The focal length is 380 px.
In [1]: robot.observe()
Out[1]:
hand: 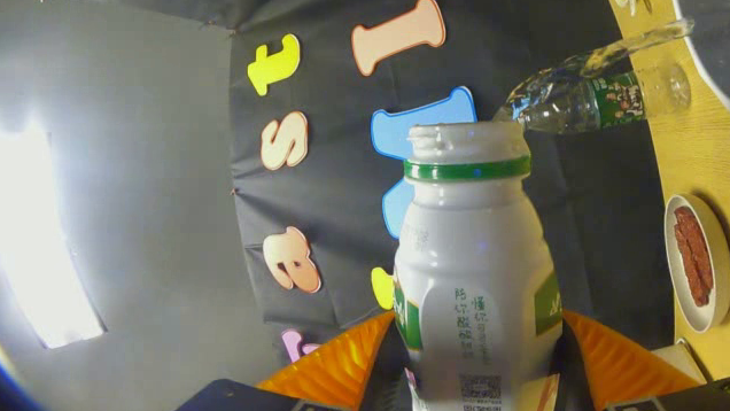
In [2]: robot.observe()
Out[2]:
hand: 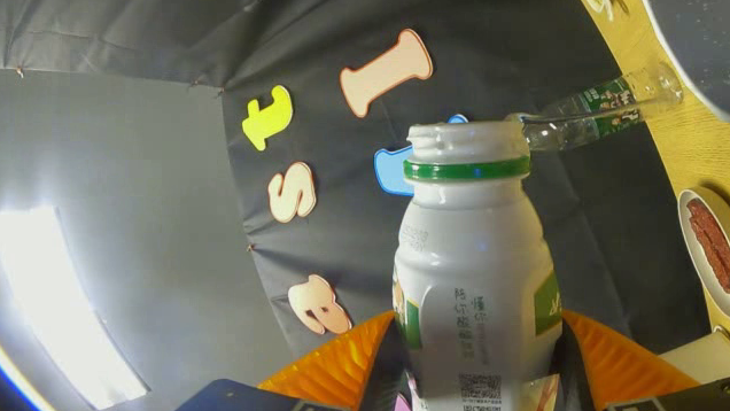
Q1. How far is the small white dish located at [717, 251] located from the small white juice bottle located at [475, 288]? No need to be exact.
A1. about 36 cm

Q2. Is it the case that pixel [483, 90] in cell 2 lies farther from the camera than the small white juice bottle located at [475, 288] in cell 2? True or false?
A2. true

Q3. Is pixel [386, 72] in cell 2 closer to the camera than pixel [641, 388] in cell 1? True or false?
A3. false

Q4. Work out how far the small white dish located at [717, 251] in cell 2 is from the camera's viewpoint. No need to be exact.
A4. about 26 cm

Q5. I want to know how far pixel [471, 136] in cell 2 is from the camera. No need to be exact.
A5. about 9 cm

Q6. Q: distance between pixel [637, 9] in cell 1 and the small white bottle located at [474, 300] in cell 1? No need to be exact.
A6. about 50 cm

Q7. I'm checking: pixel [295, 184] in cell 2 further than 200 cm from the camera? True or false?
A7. false

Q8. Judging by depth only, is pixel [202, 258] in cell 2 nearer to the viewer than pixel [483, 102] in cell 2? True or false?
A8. false

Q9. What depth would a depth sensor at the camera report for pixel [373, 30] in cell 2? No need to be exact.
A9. about 94 cm

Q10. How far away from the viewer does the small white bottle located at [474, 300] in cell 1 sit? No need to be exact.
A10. about 9 cm

